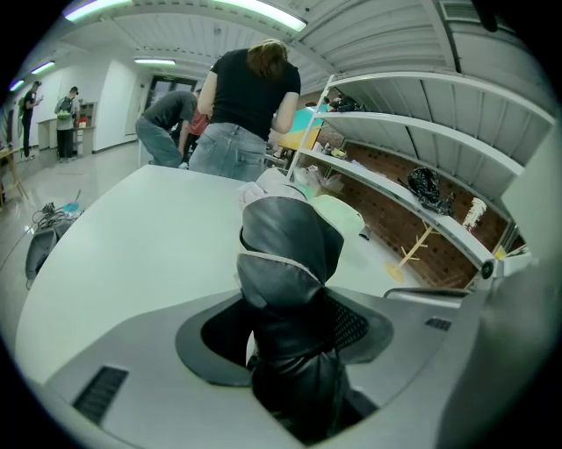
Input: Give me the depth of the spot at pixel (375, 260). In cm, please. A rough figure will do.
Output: 65
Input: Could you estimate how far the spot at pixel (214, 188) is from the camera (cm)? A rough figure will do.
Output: 30
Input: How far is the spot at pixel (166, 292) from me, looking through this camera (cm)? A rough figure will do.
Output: 9
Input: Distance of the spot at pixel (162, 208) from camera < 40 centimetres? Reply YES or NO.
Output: YES
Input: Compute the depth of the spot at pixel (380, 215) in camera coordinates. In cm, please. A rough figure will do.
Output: 116
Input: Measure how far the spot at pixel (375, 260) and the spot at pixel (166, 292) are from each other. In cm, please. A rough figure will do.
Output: 86
